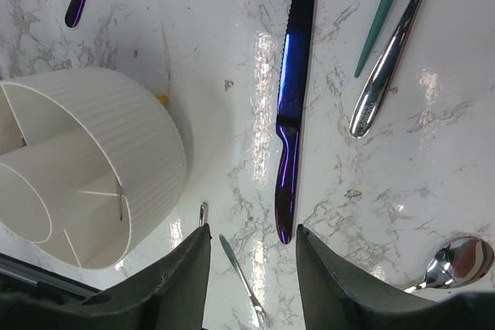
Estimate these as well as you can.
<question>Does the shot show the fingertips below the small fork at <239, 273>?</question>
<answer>No.</answer>
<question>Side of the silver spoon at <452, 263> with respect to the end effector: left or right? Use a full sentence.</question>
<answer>Relative to the gripper, the silver spoon at <452, 263> is on the right.</answer>
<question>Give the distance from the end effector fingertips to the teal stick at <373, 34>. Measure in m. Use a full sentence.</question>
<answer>The teal stick at <373, 34> lies roughly 0.145 meters from the fingertips.</answer>
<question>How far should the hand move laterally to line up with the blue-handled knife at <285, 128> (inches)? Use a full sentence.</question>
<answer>With respect to the gripper tips, the lateral displacement of the blue-handled knife at <285, 128> is 1.0 inches right.</answer>
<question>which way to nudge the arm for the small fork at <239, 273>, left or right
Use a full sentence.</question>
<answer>The small fork at <239, 273> is positioned to the gripper's left.</answer>
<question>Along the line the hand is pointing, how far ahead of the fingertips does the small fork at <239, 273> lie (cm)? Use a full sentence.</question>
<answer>The forward distance from the fingertips along the gripper's axis to the small fork at <239, 273> is 7.6 centimeters.</answer>
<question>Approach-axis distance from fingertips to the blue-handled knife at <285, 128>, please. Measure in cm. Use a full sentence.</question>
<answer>Projected onto the approach axis, the distance from the fingertips to the blue-handled knife at <285, 128> comes to 11.5 centimeters.</answer>
